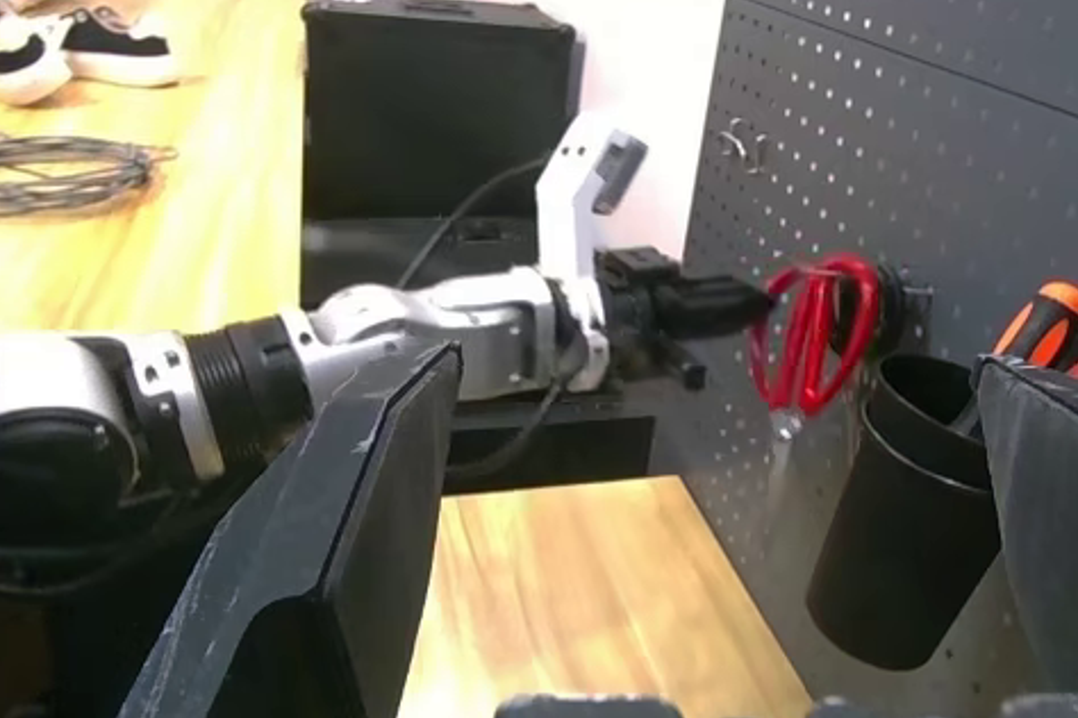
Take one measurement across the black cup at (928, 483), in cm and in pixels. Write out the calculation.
Real size ≈ 13.2 cm
Opposite edges: (873, 665), (964, 369)
Size in the image = √((964 - 873)² + (665 - 369)²) = 310 px
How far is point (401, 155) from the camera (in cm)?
155.7
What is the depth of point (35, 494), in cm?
31.1
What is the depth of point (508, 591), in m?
0.669
